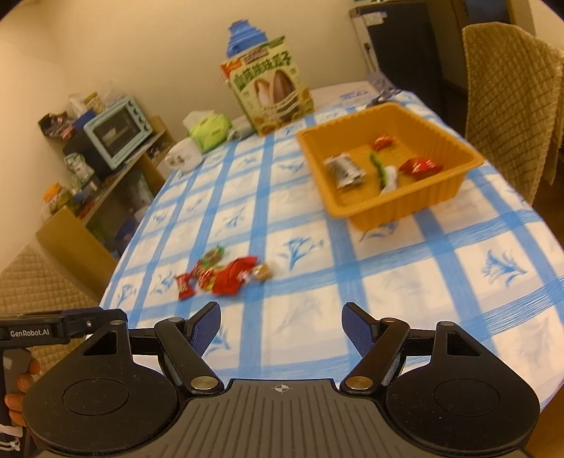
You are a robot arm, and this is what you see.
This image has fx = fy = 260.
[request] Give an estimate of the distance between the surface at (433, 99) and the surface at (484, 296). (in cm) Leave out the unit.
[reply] 106.8
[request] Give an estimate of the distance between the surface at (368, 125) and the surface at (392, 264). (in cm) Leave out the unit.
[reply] 31.0
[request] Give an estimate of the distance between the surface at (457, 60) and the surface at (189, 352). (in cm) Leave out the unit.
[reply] 314.4
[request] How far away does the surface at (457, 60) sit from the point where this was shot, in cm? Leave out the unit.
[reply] 175.0
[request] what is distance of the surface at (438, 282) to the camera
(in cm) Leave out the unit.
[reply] 24.9
